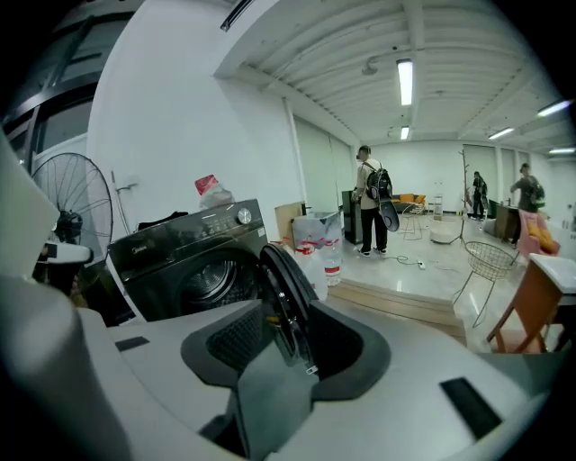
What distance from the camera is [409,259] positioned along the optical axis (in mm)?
1502

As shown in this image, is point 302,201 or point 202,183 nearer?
point 202,183

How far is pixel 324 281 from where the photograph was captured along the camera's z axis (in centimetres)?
102.7

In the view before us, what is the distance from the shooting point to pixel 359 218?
2.306m

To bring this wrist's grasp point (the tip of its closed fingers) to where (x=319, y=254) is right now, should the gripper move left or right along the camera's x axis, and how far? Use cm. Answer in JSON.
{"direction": "right", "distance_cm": 27.7}

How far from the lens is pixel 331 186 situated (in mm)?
2936

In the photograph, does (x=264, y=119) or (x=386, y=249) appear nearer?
(x=264, y=119)

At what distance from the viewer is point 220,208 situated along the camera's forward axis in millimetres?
472

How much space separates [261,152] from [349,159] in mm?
3594

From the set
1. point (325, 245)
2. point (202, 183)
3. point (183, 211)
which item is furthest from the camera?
point (325, 245)

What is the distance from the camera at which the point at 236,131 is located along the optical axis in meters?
1.147

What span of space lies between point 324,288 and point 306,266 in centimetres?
25.9

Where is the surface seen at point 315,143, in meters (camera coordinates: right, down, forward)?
(0.597, -1.821, 2.403)

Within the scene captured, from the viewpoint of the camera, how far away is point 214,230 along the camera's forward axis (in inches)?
17.98

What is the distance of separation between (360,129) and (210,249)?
452.3 centimetres

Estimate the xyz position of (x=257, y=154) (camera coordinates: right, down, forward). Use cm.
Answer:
(-31.0, -89.3, 137.7)

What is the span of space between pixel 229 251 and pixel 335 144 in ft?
12.428

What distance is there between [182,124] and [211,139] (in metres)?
0.294

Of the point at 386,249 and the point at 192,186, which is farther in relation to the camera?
the point at 386,249

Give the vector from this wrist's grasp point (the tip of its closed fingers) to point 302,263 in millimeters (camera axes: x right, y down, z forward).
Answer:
(137, 168, 909)

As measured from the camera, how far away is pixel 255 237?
59.5cm

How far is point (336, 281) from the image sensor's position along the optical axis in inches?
52.42

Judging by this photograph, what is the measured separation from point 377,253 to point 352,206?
92.7 centimetres

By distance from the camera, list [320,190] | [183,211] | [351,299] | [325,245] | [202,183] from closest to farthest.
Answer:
[202,183] < [183,211] < [351,299] < [325,245] < [320,190]

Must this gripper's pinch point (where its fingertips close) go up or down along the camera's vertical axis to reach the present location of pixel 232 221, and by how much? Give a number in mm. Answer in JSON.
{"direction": "up", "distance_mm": 105}

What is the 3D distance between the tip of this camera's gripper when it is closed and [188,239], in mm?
426

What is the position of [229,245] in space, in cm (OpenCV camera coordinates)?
(-21.8, 4.3, 50.2)
